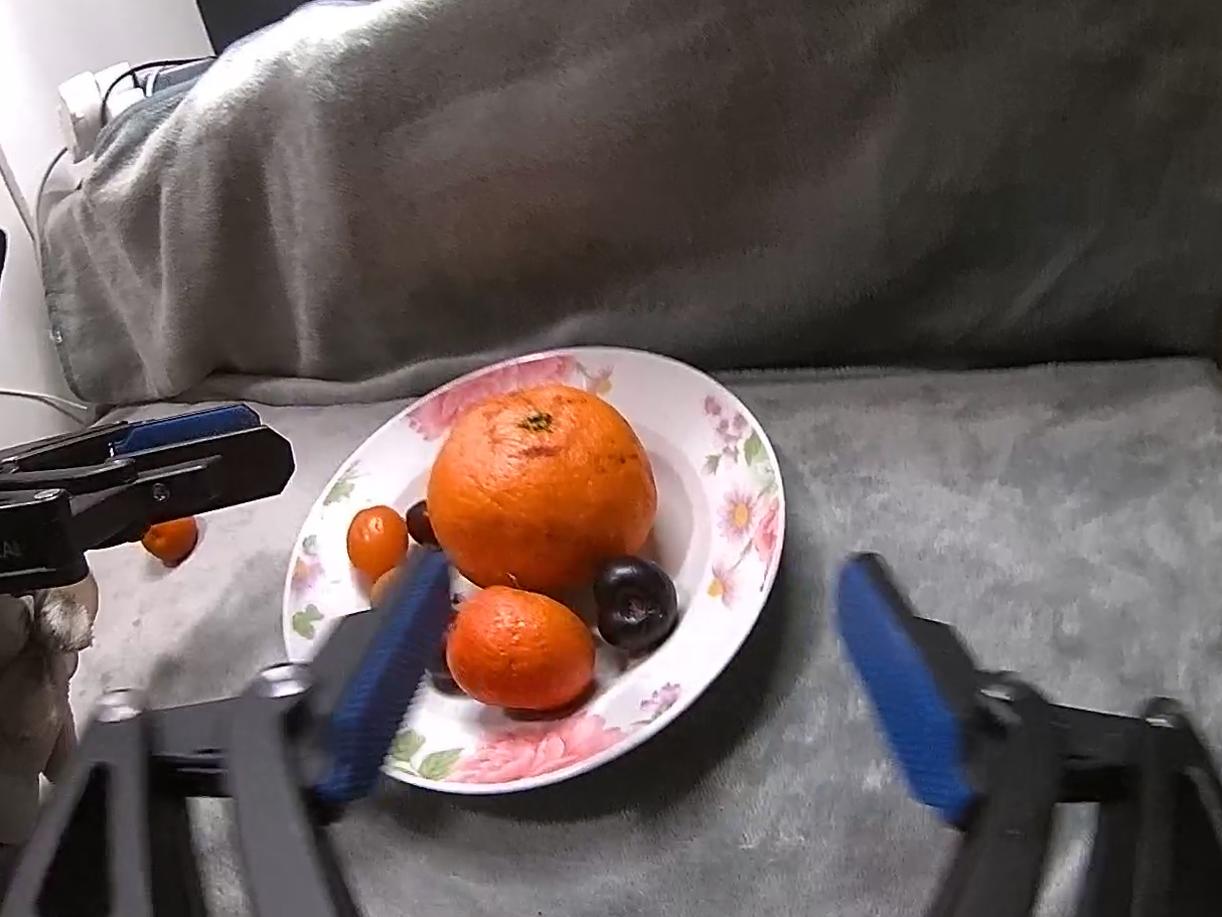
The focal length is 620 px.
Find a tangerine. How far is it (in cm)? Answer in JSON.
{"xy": [543, 484], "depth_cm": 17.1}
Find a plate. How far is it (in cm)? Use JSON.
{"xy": [722, 498], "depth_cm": 19.7}
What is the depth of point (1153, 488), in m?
0.164
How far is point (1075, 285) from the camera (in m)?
0.201
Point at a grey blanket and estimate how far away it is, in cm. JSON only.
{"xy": [716, 898], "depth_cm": 11.7}
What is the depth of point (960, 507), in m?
0.188
